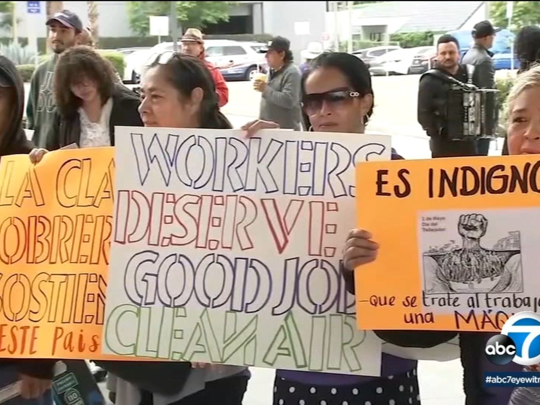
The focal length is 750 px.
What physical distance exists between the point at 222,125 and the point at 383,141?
2.14ft

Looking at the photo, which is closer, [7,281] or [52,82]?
[7,281]

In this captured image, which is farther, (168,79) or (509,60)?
(509,60)

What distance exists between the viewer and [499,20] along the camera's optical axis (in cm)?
1210

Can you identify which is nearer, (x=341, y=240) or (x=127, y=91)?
(x=341, y=240)

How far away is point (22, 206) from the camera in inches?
78.5

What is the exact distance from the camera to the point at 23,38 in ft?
42.9

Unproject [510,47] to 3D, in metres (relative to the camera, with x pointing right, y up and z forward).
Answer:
(2.94, 1.89, 9.17)

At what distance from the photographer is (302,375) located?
1.80 meters

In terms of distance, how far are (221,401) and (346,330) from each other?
45cm

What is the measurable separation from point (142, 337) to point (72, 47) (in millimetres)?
2512

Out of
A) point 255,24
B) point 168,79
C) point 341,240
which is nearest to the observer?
point 341,240

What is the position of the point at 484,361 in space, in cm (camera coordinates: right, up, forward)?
(45, -33, 156)

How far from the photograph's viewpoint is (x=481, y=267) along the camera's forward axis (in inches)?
59.1

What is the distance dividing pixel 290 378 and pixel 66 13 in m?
3.56

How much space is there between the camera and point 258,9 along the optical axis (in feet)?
51.0

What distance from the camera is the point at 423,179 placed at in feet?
5.13

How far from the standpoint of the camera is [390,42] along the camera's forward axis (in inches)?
404

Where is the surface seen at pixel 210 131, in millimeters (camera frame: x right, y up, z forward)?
(-146, 175, 1834)

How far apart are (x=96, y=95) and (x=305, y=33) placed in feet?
20.3

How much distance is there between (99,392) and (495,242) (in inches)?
59.2

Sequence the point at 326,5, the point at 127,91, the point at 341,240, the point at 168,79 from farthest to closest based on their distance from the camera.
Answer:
the point at 326,5 > the point at 127,91 > the point at 168,79 > the point at 341,240

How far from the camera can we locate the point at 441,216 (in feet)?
5.03
